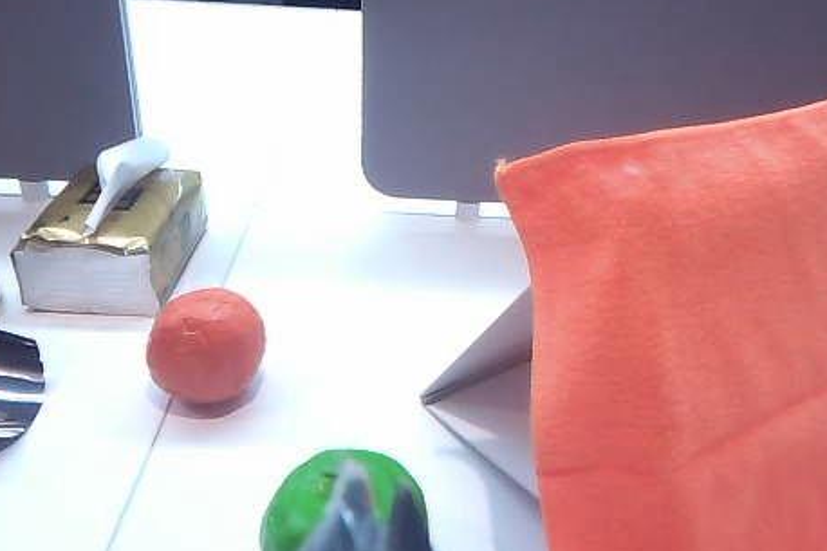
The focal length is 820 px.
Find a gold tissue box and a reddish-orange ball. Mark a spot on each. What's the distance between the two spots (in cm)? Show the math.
Gold tissue box: at (121, 268), depth ~ 59.4 cm
Reddish-orange ball: at (206, 344), depth ~ 49.7 cm
Offset across the image ~ 9.8 cm
Depth offset = 59.4 - 49.7 = 9.7 cm
Distance = sqrt(offset across the image**2 + depth offset**2) = sqrt(9.8**2 + 9.7**2) = 13.8 cm
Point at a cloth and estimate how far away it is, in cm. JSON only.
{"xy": [743, 465], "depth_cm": 39.4}
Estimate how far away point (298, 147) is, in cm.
90.1
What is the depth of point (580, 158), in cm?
35.0
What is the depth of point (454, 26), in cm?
68.4
